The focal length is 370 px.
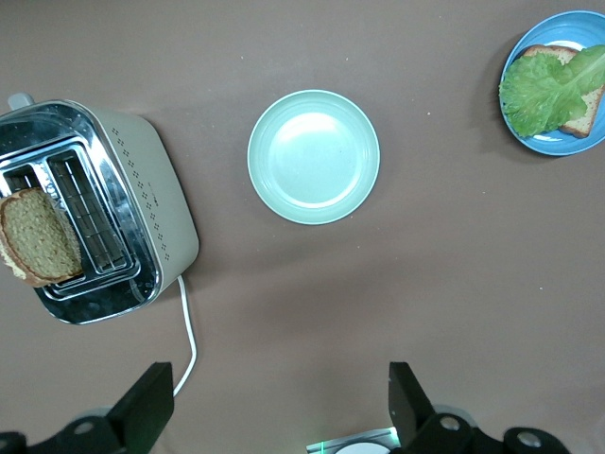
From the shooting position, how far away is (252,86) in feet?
1.816

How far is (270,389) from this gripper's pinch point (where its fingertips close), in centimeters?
54.6

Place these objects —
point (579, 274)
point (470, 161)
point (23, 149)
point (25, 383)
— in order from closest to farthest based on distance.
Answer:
point (23, 149)
point (470, 161)
point (579, 274)
point (25, 383)

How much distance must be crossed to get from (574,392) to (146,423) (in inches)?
31.37

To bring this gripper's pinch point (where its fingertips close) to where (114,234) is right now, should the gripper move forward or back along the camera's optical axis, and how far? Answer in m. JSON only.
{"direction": "forward", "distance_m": 0.247}

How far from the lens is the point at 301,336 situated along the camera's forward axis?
63.8 centimetres

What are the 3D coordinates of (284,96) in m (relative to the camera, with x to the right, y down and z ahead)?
(-0.033, -0.204, 0.557)

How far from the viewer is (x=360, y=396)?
0.663m

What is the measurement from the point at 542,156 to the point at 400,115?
237 millimetres

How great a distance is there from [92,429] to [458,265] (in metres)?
0.601

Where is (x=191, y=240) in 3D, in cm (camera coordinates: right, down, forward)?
(-17.4, 1.5, 56.0)

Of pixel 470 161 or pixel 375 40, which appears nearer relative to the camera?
pixel 375 40

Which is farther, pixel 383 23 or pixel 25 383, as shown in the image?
pixel 25 383

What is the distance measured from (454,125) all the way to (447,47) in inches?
4.47

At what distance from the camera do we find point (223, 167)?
578 millimetres

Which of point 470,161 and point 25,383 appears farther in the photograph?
point 25,383

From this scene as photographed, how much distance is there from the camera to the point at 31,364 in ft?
2.128

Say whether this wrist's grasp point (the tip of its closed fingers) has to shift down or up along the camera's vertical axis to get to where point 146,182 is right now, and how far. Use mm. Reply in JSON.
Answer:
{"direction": "up", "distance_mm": 123}

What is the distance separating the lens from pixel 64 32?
21.15 inches

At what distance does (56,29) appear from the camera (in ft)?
1.759

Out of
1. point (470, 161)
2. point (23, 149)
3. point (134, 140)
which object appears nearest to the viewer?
point (23, 149)

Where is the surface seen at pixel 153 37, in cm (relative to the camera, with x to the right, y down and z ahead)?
(-22.5, -28.7, 53.9)

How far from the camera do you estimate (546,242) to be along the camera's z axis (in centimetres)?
60.4

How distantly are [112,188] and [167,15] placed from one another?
0.983ft

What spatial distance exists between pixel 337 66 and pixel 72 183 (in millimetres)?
391

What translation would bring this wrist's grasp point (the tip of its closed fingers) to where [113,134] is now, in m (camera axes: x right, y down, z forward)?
(-0.209, -0.173, 0.253)

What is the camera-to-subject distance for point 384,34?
21.23 inches
